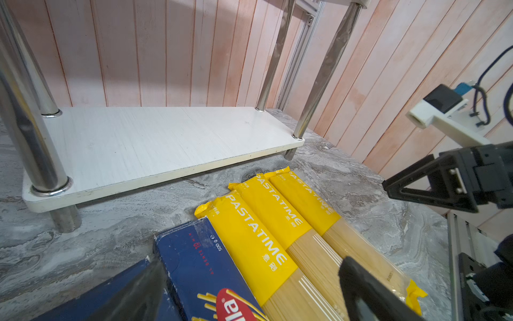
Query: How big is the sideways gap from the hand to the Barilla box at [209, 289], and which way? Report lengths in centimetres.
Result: 4.3 to the left
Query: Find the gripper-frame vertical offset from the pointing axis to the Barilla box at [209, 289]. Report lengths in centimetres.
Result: 9.8 down
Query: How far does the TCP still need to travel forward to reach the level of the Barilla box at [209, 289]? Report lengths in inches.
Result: 1.8
